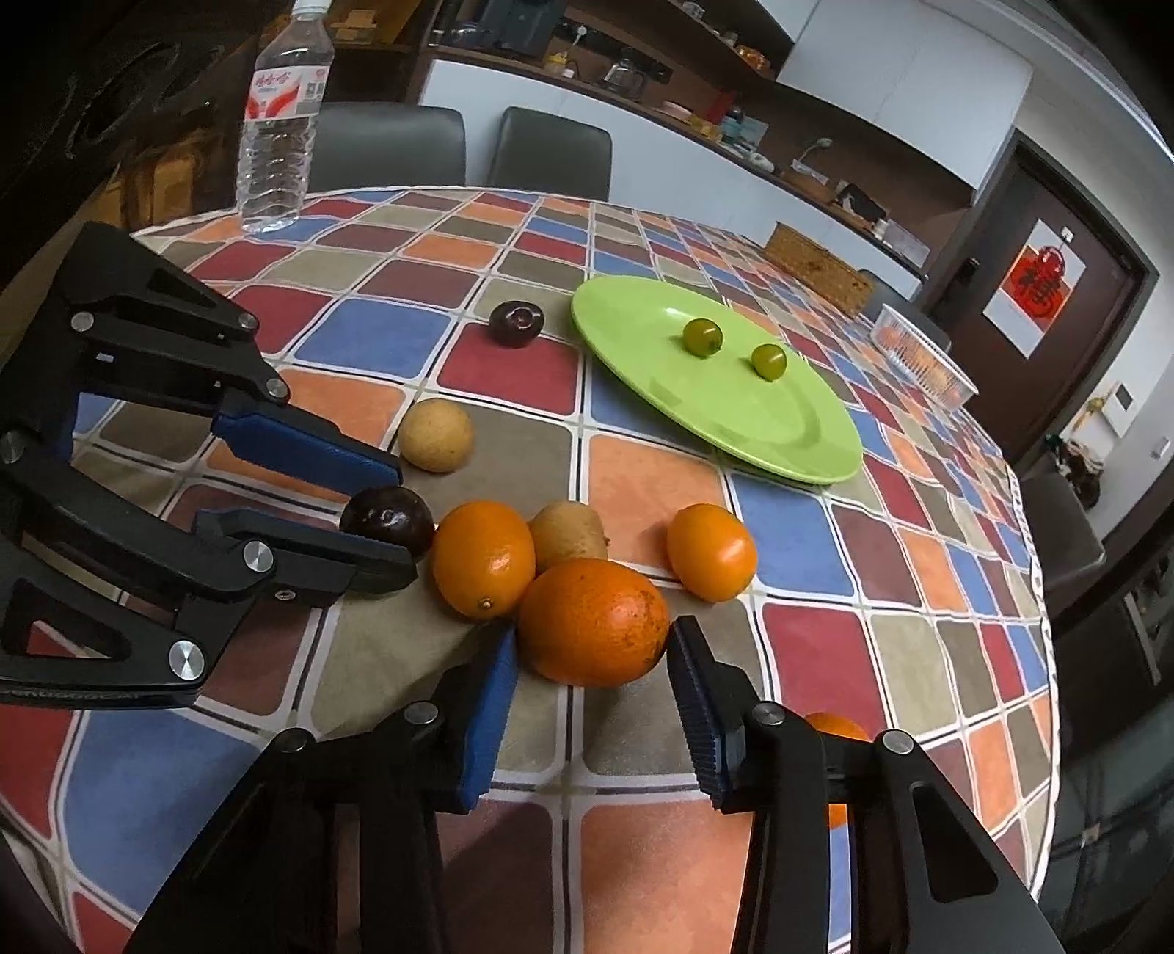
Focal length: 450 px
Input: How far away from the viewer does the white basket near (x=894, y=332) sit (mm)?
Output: 652 millimetres.
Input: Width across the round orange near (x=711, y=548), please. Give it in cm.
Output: 3.1 centimetres.
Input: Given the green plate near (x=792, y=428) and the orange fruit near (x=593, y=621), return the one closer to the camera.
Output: The orange fruit.
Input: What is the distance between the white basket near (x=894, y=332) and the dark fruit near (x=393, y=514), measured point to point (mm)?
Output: 870 millimetres.
